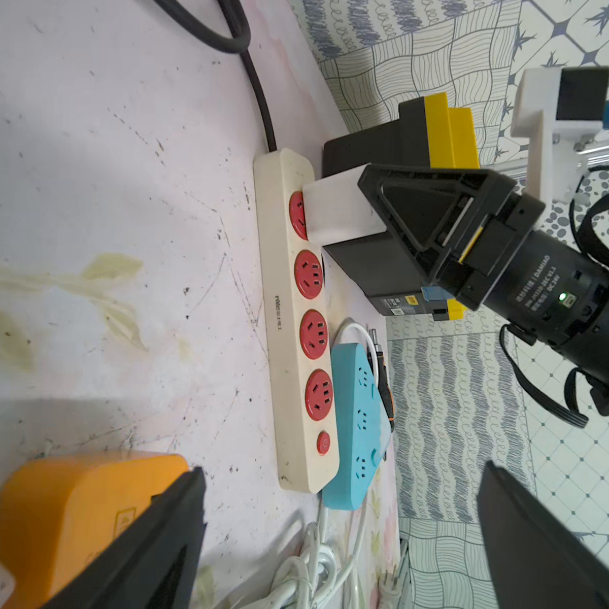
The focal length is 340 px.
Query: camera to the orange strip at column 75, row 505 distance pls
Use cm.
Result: 9.9 cm
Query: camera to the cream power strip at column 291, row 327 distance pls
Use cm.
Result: 25.7 cm
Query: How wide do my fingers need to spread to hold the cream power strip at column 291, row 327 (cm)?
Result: 5.2 cm
